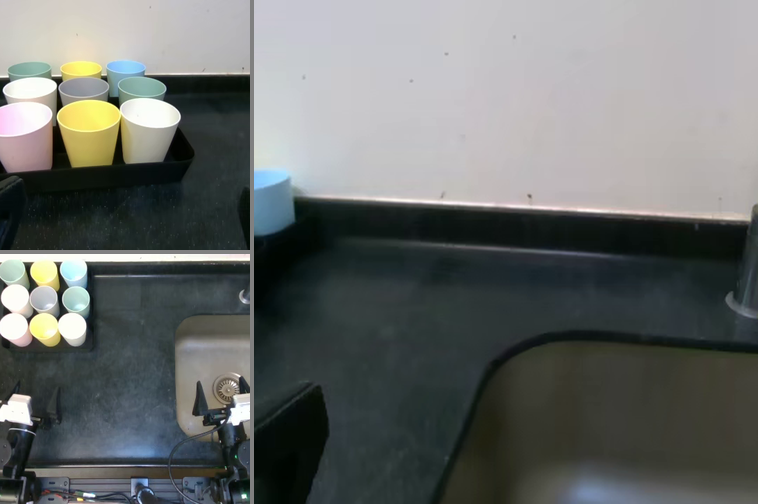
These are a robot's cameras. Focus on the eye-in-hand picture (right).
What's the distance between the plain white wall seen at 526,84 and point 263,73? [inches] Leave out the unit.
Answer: 11
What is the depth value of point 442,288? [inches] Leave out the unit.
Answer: 18
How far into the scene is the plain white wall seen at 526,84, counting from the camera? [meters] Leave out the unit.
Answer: 0.45
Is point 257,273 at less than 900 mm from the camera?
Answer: Yes
